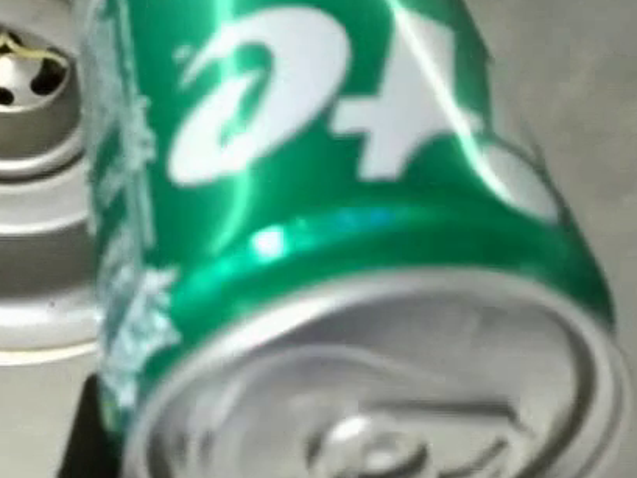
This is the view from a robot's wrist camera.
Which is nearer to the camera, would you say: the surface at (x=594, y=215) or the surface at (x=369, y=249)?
The surface at (x=369, y=249) is in front.

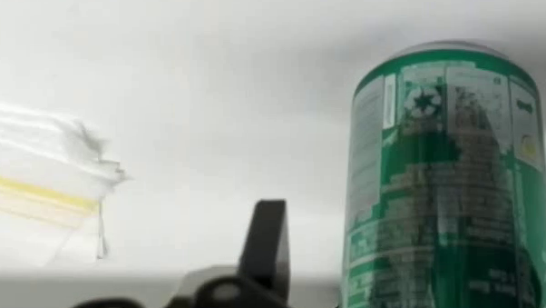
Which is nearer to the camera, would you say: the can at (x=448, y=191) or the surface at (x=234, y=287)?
The surface at (x=234, y=287) is in front.

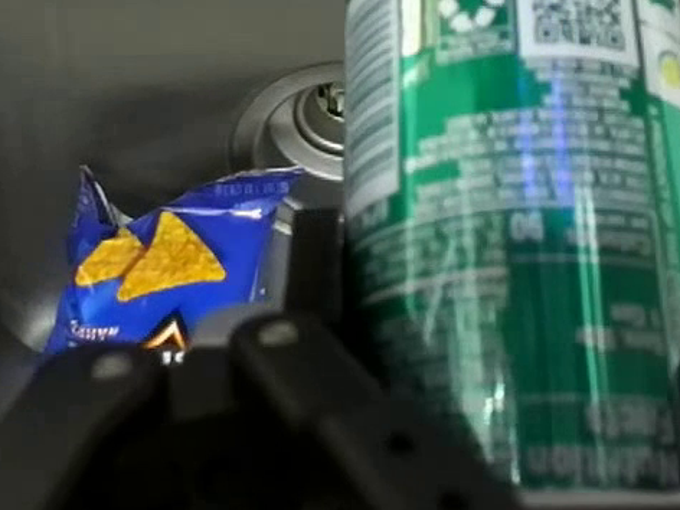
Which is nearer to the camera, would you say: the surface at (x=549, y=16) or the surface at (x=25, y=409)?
The surface at (x=25, y=409) is in front.

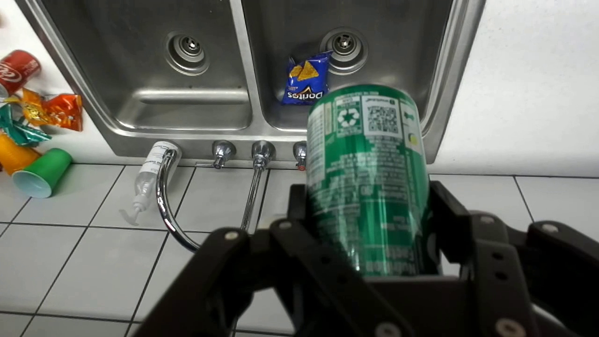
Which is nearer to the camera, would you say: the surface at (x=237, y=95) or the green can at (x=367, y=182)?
The green can at (x=367, y=182) is in front.

